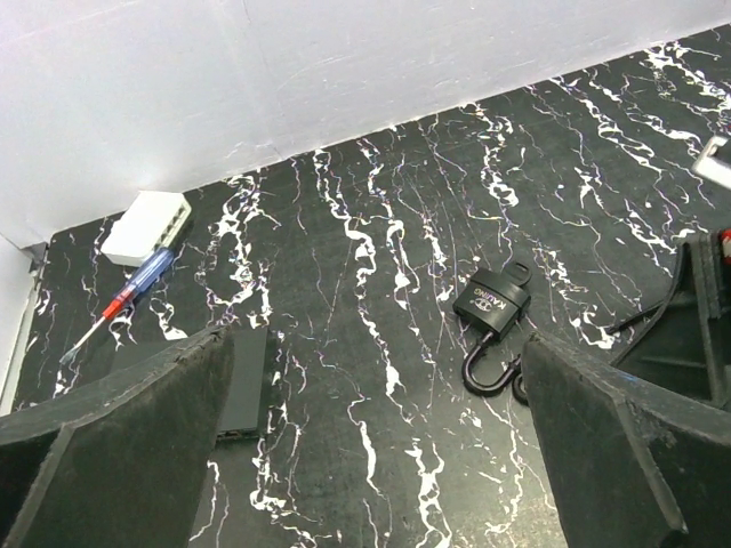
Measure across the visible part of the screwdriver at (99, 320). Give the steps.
Real span: about 16.6 cm
Endpoints: (59, 361), (171, 250)
Apparent span = sqrt((171 - 59)^2 + (361 - 250)^2) = 158 px
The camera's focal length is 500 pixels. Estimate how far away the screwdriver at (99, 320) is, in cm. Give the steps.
Depth = focal length * real span / apparent span = 500 * 16.6 / 158 = 52.5 cm
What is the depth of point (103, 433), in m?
0.08
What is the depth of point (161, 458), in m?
0.10
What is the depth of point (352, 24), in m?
0.56
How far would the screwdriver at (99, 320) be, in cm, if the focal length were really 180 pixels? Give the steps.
Depth = focal length * real span / apparent span = 180 * 16.6 / 158 = 18.9 cm
